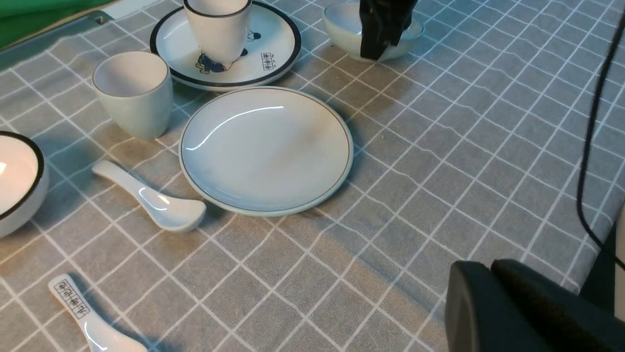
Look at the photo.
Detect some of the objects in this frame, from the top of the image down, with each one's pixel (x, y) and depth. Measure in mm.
- light blue bowl: [342, 23]; 598 mm
- white ceramic cup: [220, 28]; 504 mm
- white plate with black rim: [273, 45]; 590 mm
- white ceramic cup: [135, 88]; 469 mm
- white plate with black rim: [263, 151]; 474 mm
- white bowl with black rim: [24, 177]; 407 mm
- white ceramic spoon: [172, 214]; 419 mm
- white ceramic spoon: [100, 337]; 346 mm

